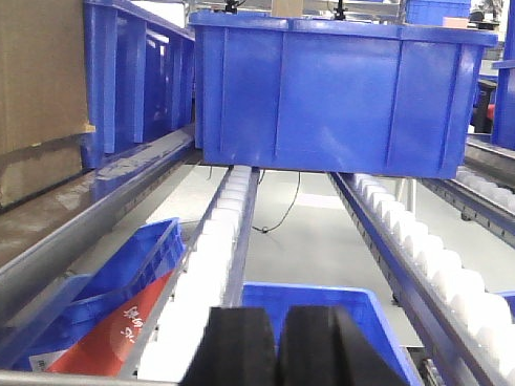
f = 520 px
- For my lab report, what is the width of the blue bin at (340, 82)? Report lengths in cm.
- approximately 18.5 centimetres
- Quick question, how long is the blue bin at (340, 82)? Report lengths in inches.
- approximately 13.3 inches
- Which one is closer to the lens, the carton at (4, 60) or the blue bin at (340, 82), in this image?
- the carton
